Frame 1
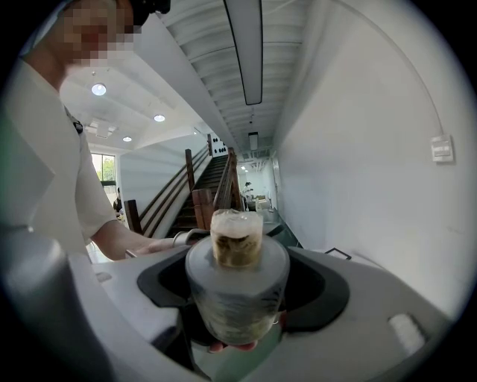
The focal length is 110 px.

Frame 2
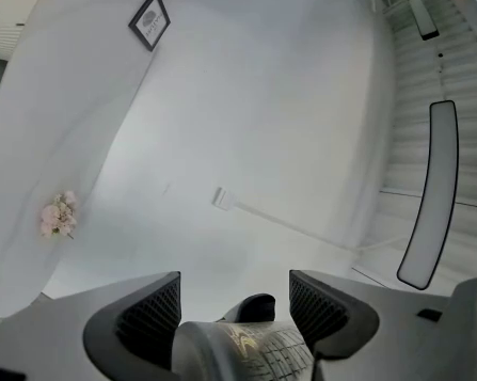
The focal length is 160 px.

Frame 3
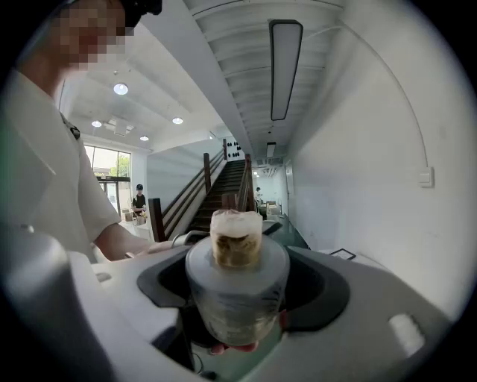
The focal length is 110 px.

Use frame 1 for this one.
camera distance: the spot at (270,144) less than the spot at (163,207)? no
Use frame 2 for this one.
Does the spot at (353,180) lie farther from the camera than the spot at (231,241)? yes
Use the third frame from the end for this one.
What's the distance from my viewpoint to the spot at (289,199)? 2.44 metres
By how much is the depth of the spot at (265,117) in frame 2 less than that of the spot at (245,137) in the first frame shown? 2.48 metres
